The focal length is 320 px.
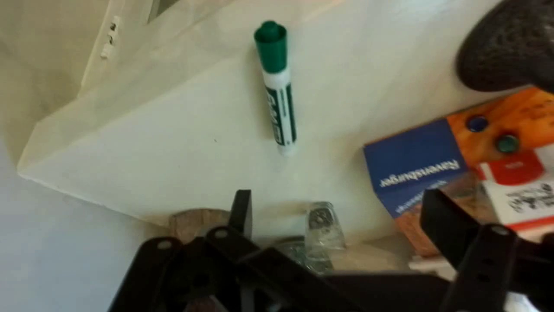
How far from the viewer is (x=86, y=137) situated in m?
0.25

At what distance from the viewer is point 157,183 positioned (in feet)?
1.07

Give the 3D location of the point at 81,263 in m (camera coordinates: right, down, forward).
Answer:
(-0.198, 0.106, 0.319)

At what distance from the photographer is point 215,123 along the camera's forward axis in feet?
0.81

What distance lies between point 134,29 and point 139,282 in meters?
0.37

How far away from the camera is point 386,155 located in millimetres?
271

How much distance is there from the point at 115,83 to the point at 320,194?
24.1cm

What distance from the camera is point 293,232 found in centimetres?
48.5

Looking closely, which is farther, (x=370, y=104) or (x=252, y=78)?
(x=370, y=104)

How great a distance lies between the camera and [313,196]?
1.244 ft

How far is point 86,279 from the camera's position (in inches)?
12.52

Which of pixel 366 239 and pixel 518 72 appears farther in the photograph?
pixel 366 239

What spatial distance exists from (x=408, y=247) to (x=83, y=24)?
0.57 metres

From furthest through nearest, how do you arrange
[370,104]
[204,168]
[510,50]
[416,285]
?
[204,168] > [370,104] > [510,50] > [416,285]

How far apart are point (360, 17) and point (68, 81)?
34.4 centimetres

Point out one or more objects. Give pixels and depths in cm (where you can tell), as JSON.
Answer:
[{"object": "clear glass", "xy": [323, 229]}, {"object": "dark ornament", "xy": [506, 47], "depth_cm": 19.0}, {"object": "green-capped marker", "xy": [278, 97], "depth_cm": 20.0}, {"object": "game box", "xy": [415, 156], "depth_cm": 25.8}]

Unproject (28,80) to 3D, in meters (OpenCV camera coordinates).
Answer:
(-0.257, -0.080, 0.327)

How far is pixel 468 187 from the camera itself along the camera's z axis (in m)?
0.25
